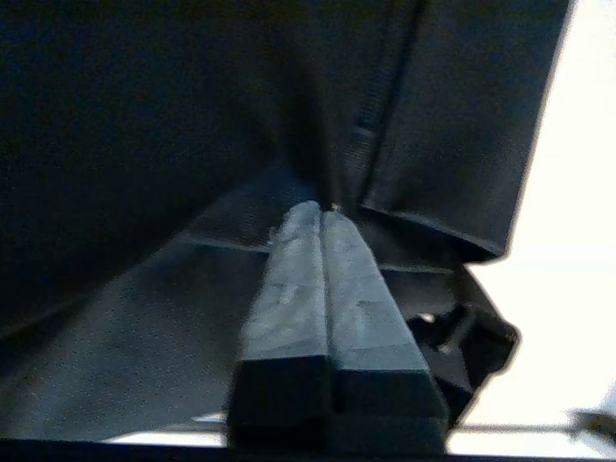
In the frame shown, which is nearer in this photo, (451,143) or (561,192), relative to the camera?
(451,143)

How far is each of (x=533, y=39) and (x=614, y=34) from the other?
0.680 feet

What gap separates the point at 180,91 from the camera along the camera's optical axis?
143 mm

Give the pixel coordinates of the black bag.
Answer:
(92, 160)

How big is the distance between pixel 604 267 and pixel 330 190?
393mm

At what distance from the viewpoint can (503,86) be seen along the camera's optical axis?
198mm

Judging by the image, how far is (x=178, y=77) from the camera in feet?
0.459

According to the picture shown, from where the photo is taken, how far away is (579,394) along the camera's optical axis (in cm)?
48.1

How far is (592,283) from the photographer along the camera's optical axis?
0.425 meters

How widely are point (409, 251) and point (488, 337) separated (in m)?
0.071

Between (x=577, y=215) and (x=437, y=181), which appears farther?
(x=577, y=215)

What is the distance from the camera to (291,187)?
0.556ft

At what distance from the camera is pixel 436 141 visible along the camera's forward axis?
19.1 centimetres

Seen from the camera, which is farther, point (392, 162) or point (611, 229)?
point (611, 229)

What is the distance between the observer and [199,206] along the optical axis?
16.2 cm

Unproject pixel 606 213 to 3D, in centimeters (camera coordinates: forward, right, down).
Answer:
(40.7, 28.1, -1.6)

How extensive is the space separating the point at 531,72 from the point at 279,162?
130 mm

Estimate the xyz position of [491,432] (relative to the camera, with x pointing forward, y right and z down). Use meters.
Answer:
(0.391, 0.170, 0.187)
